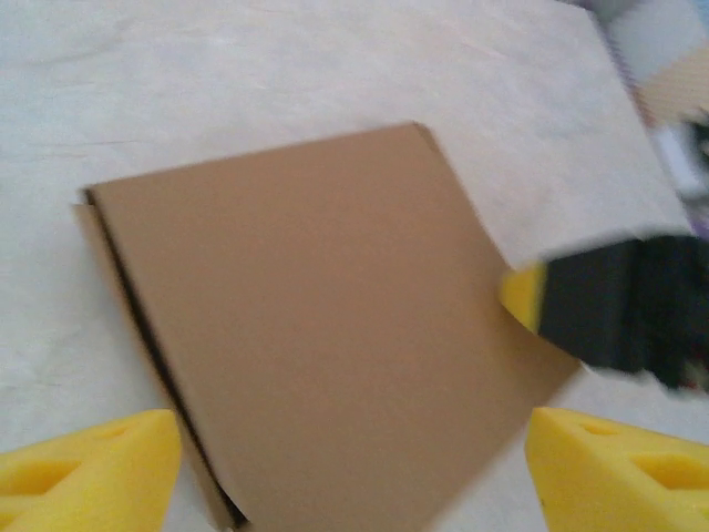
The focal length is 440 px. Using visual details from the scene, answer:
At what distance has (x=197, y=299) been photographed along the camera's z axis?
172 millimetres

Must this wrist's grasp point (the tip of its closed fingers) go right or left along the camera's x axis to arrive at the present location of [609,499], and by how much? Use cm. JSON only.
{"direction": "right", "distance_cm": 3.9}

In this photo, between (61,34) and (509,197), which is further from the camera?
(509,197)

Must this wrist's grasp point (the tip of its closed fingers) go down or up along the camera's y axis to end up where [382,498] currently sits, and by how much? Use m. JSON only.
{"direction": "down", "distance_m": 0.056}

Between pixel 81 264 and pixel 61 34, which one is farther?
pixel 61 34

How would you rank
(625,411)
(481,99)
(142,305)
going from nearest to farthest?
(142,305), (625,411), (481,99)

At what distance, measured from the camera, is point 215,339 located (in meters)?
0.168

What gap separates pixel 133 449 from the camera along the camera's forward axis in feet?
0.247

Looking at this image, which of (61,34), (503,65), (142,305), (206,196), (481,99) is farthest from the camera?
(503,65)

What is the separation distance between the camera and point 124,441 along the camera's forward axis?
0.243ft

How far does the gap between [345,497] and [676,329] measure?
14.2 cm

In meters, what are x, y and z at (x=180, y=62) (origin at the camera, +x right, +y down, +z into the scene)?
(-0.101, -0.123, 0.259)

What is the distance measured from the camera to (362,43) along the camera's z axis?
1.118ft

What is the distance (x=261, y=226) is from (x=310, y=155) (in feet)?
0.171

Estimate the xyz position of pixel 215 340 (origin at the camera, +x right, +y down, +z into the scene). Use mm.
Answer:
(-51, 28, 168)

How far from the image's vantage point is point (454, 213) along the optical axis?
0.256m

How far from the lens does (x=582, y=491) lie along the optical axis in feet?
0.240

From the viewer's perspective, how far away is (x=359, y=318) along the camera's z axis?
19.9 cm

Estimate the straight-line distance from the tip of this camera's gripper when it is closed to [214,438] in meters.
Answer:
0.082

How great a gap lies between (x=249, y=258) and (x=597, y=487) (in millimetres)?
150

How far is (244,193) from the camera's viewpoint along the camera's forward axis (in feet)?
0.650

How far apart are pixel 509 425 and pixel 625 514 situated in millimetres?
154

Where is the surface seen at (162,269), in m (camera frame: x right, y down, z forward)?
(-0.073, 0.001, 0.170)

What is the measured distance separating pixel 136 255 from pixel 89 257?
0.054 m

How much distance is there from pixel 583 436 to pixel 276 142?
0.242 meters

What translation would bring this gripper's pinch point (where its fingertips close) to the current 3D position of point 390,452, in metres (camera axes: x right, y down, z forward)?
(0.017, 0.042, 0.087)

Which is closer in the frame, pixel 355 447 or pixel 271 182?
pixel 355 447
